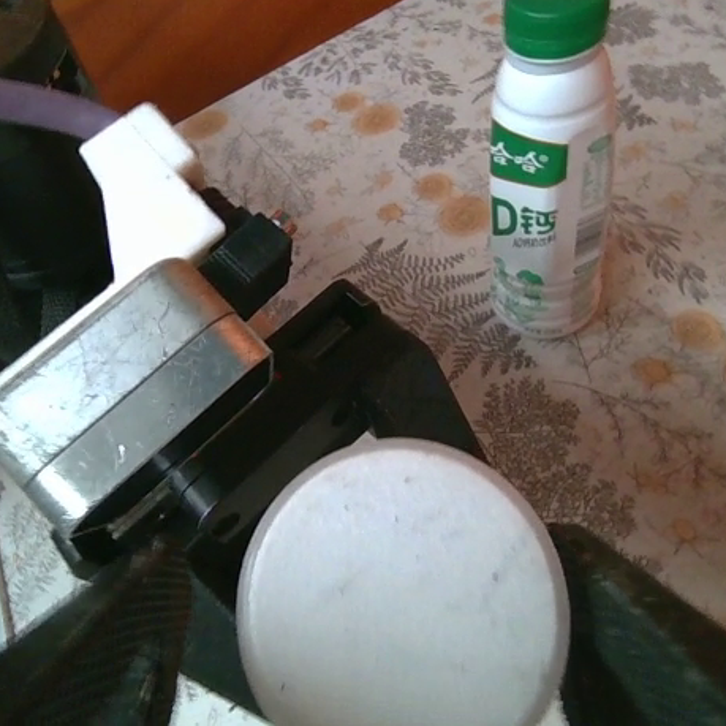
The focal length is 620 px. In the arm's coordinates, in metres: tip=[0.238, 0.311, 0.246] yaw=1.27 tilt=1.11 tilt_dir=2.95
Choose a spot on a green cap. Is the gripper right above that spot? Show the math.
Green cap: at (555, 5)
Going straight down, the gripper lands at: (366, 558)
Gap right in the picture ≈ 0.070 m
Gap up in the picture ≈ 0.208 m
Picture right, in the arm's axes = (cos(yaw), sin(yaw)) = (cos(1.27), sin(1.27)) = (0.296, 0.955)
Picture up, in the arm's axes = (-sin(yaw), cos(yaw)) = (-0.955, 0.296)
Move = gap right · picture right + gap up · picture up = 0.070 · (0.296, 0.955) + 0.208 · (-0.955, 0.296) = (-0.178, 0.128) m
Goal = tip + move = (0.238, 0.311) + (-0.178, 0.128) = (0.060, 0.439) m
Length of the move = √((-0.178)² + 0.128²) = 0.219 m
Lined up (within 0.02 m)? 0.219 ≥ 0.02, so no
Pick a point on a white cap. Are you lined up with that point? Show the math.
White cap: at (400, 592)
Going straight down, the gripper lands at: (366, 558)
Gap right in the picture ≈ 0.009 m
Gap up in the picture ≈ -0.012 m
Picture right, in the arm's axes = (cos(yaw), sin(yaw)) = (cos(1.27), sin(1.27)) = (0.296, 0.955)
Picture up, in the arm's axes = (-sin(yaw), cos(yaw)) = (-0.955, 0.296)
Move = gap right · picture right + gap up · picture up = 0.009 · (0.296, 0.955) + (-0.012) · (-0.955, 0.296) = (0.014, 0.005) m
Goal = tip + move = (0.238, 0.311) + (0.014, 0.005) = (0.252, 0.316) m
Length of the move = √(0.014² + 0.005²) = 0.015 m
Lined up (within 0.02 m)? 0.015 < 0.02, so yes
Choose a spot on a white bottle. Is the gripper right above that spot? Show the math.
White bottle: at (549, 171)
Going straight down, the gripper lands at: (366, 558)
Gap right in the picture ≈ 0.066 m
Gap up in the picture ≈ 0.193 m
Picture right, in the arm's axes = (cos(yaw), sin(yaw)) = (cos(1.27), sin(1.27)) = (0.296, 0.955)
Picture up, in the arm's axes = (-sin(yaw), cos(yaw)) = (-0.955, 0.296)
Move = gap right · picture right + gap up · picture up = 0.066 · (0.296, 0.955) + 0.193 · (-0.955, 0.296) = (-0.165, 0.120) m
Goal = tip + move = (0.238, 0.311) + (-0.165, 0.120) = (0.073, 0.431) m
Length of the move = √((-0.165)² + 0.120²) = 0.204 m
Lined up (within 0.02 m)? 0.204 ≥ 0.02, so no
